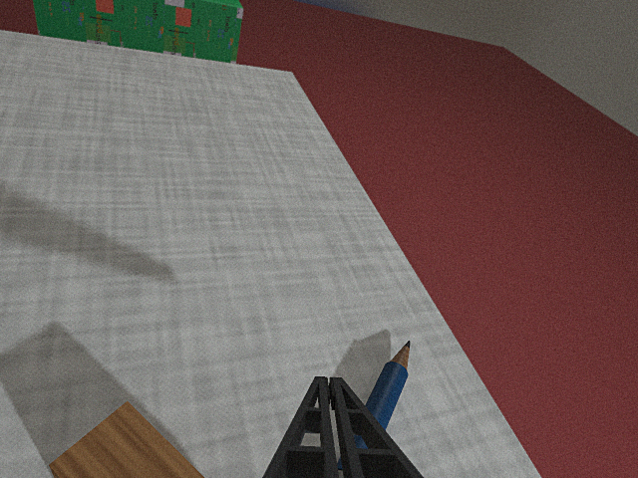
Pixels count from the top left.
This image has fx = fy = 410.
Roughly how far is the marker at pixel <385, 393> from the point at <275, 229> in the actual scene?
(A) 22.6 cm
(B) 12.7 cm
Answer:
B
Let me know the depth of the marker at pixel <385, 393>.
(A) 34.0 cm
(B) 60.9 cm
(C) 19.0 cm
Answer:
C
Checking: how far is the point at <181, 265> from my camera right now?
(A) 12.8 cm
(B) 7.2 cm
(C) 22.8 cm
Answer:
C
what depth is the point at <325, 292> at
(A) 24.2 cm
(B) 15.0 cm
Answer:
A
Guess how far the point at <316, 270> is from the lens.
(A) 25.3 cm
(B) 41.9 cm
(C) 15.3 cm
Answer:
A
